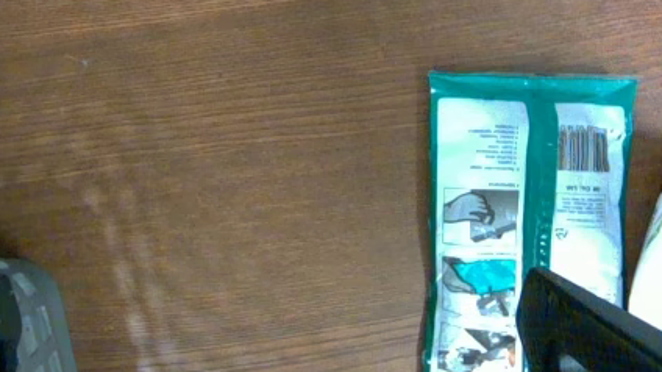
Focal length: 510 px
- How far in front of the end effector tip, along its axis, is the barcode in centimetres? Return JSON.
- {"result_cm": 23.5}
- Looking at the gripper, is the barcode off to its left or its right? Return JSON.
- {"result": "right"}
